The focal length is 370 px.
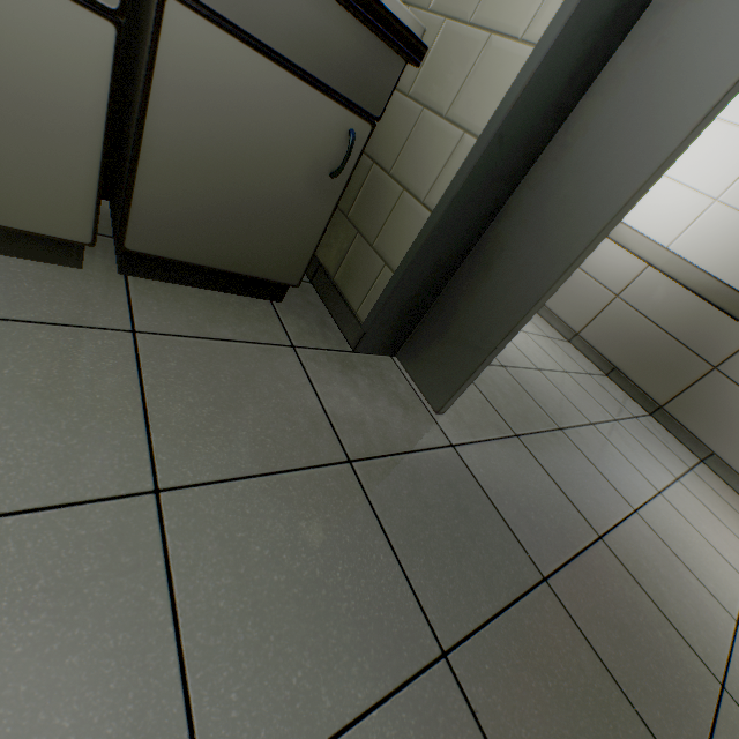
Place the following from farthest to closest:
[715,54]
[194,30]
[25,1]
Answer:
[715,54], [194,30], [25,1]

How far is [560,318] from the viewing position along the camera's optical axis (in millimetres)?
4020

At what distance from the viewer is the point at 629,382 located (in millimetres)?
3504

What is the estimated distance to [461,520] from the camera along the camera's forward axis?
44.9 inches

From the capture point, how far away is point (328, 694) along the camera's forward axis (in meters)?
0.65

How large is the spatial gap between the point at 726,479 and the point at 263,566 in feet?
12.6

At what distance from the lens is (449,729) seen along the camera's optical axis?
2.33 feet

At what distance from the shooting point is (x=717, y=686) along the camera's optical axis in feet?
3.87

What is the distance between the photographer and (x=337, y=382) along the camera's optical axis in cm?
134

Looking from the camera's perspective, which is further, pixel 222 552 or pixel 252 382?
pixel 252 382

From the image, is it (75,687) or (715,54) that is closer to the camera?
(75,687)

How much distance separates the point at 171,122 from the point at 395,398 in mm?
1081

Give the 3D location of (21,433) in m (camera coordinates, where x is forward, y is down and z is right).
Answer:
(0.71, 0.12, -0.67)

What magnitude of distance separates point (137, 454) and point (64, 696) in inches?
15.7

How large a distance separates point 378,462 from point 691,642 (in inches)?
50.0

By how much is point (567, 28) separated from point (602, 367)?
338 cm

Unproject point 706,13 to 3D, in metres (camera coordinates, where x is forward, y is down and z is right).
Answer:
(0.93, -0.90, 0.85)

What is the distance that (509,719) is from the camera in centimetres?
78

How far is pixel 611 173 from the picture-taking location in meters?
1.08

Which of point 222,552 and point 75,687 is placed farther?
point 222,552

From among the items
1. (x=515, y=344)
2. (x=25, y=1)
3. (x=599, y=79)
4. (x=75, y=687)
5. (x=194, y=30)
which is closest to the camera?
(x=75, y=687)

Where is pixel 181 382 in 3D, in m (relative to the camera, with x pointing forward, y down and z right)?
(0.99, 0.04, -0.50)

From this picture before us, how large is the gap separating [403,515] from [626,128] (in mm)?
1267
